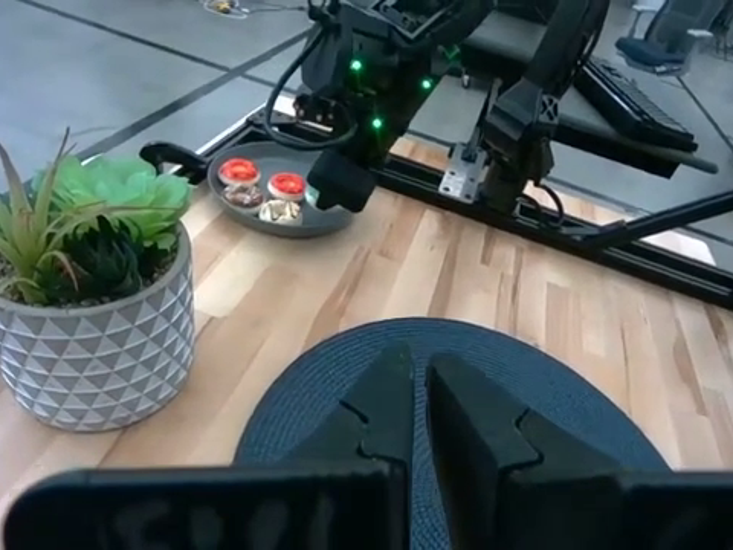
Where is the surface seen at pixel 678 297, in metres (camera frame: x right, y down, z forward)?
(0.421, 0.030, 0.651)

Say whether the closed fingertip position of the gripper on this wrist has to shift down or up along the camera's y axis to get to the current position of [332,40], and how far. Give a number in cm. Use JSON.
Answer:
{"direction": "up", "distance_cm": 21.8}

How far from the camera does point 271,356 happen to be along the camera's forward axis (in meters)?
0.44

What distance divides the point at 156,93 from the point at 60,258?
274.0 centimetres

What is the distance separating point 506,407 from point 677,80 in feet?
17.66

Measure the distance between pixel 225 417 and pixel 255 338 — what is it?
0.282ft

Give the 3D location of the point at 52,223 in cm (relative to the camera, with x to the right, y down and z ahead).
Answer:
(-16.5, -2.7, 26.2)

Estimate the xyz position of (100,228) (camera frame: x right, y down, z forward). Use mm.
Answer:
(-154, -27, 289)

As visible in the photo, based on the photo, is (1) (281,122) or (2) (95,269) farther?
(1) (281,122)

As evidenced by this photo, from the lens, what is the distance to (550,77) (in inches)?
22.75

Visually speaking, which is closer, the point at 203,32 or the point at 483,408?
the point at 483,408

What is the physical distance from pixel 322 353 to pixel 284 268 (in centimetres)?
12.3

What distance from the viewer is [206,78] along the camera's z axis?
9.677 ft

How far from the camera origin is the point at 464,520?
75 mm

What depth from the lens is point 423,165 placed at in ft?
2.44

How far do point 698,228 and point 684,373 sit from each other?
2.73m

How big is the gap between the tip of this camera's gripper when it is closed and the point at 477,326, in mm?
426

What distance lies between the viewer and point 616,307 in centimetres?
60.4

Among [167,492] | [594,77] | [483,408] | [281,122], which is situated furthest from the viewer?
[594,77]

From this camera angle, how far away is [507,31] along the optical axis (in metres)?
0.94

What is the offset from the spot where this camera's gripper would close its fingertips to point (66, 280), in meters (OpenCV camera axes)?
(-0.184, -0.017, 0.176)

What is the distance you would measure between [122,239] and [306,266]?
26.0 cm

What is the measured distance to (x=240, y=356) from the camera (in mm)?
434

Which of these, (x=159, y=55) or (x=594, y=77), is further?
(x=159, y=55)

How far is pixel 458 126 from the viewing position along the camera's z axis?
3014 millimetres

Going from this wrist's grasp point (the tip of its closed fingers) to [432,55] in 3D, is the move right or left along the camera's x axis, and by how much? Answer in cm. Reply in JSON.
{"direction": "right", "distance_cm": 4.6}

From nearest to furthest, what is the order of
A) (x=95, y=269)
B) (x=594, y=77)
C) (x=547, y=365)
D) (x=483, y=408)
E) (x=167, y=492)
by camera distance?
(x=167, y=492) → (x=483, y=408) → (x=95, y=269) → (x=547, y=365) → (x=594, y=77)
